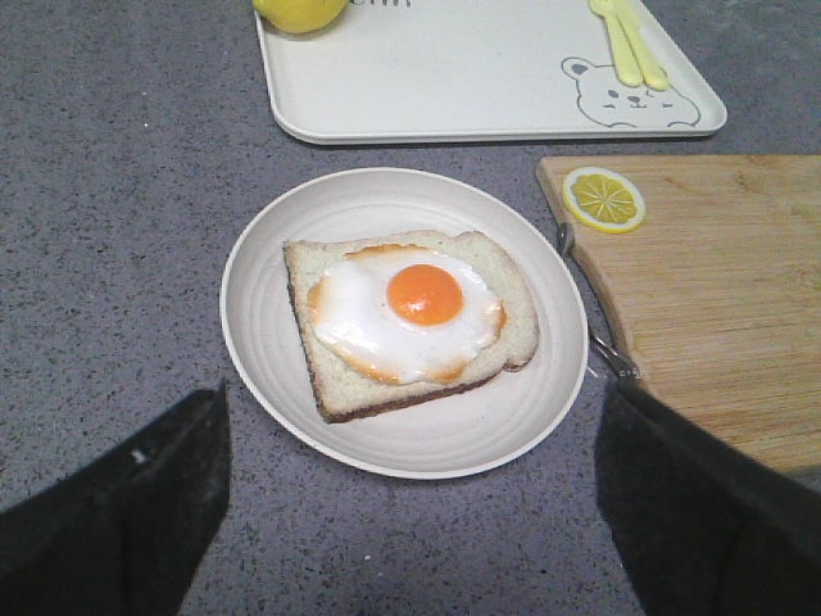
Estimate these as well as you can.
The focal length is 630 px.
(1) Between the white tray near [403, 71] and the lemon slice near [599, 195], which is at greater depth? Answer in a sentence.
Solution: Between the white tray near [403, 71] and the lemon slice near [599, 195], the one lying at greater depth is the white tray.
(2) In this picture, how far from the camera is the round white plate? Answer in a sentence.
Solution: The image puts the round white plate at a depth of 12.6 inches.
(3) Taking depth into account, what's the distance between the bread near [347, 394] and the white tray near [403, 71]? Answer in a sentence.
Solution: The distance of the bread near [347, 394] from the white tray near [403, 71] is about 11.7 inches.
